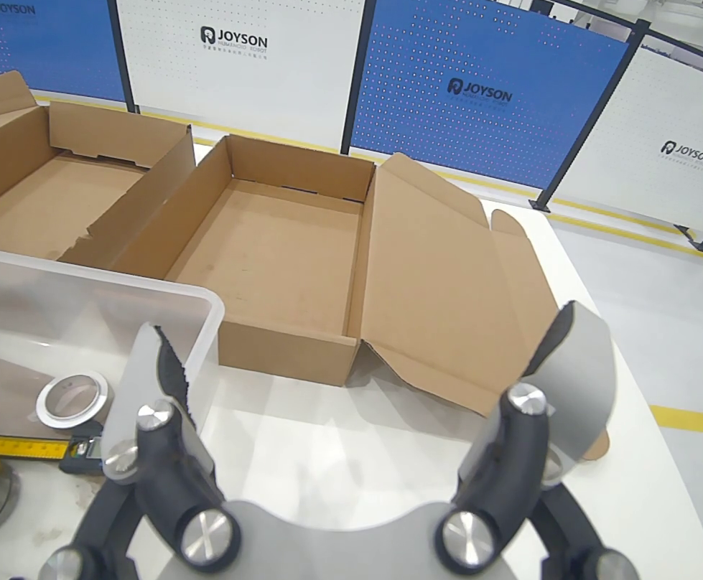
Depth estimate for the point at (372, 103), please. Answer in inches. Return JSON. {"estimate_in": 87.7}
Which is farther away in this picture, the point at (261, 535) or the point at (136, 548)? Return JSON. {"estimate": "point at (136, 548)"}
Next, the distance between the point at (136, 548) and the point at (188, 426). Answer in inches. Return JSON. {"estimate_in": 7.8}
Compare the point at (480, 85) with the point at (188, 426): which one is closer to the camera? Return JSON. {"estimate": "point at (188, 426)"}
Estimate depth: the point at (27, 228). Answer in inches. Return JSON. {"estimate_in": 14.6}
